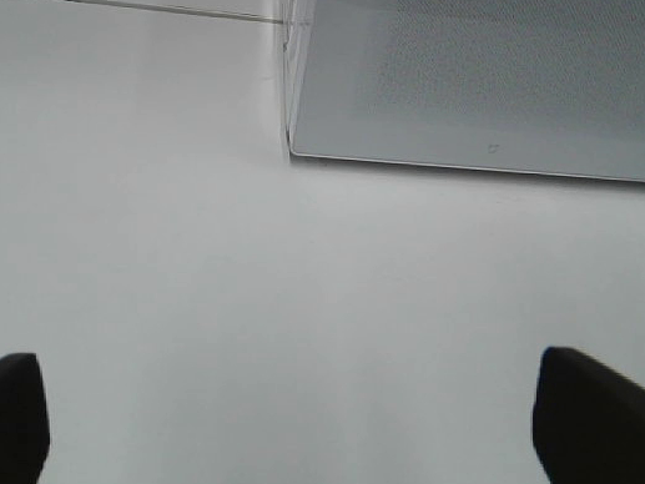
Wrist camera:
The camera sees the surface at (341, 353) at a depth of 16.6 inches.
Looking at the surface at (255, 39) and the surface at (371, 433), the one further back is the surface at (255, 39).
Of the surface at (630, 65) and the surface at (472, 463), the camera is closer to the surface at (472, 463).
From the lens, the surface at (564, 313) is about 18.5 inches away.
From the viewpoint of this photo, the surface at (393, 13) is 17.0 inches away.
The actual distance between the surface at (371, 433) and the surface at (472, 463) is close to 2.5 inches.
